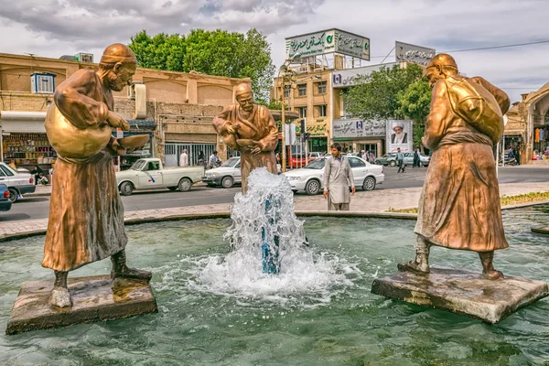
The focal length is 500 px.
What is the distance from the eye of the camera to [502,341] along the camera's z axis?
10.5ft

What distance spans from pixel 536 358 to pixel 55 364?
9.41 feet

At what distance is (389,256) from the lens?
5.78 meters

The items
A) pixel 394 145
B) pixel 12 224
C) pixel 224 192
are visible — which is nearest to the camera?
pixel 12 224

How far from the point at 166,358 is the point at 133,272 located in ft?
4.53

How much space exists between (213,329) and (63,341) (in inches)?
39.0

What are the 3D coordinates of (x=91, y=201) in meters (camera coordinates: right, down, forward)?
(-1.33, 0.14, 3.62)

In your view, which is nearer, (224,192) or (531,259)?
(531,259)

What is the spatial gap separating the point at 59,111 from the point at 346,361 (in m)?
2.56

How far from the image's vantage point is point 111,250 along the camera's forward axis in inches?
150

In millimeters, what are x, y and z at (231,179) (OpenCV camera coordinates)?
(-1895, -140, 21719)

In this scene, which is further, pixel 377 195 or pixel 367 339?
pixel 377 195

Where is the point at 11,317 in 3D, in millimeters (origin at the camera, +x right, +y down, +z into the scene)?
(-1824, 929, 3453)

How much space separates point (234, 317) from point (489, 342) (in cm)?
178

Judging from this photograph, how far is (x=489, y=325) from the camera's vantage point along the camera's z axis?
3443 millimetres

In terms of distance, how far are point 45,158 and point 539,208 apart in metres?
22.1

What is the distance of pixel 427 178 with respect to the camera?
13.4 feet

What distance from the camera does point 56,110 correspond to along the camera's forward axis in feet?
11.5

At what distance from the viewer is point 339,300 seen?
4.14 metres

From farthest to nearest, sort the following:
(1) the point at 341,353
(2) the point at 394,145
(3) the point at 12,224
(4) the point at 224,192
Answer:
(2) the point at 394,145 → (4) the point at 224,192 → (3) the point at 12,224 → (1) the point at 341,353

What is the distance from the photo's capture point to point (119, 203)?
399cm

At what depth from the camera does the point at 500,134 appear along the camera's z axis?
407 centimetres

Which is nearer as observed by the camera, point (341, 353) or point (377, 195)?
point (341, 353)
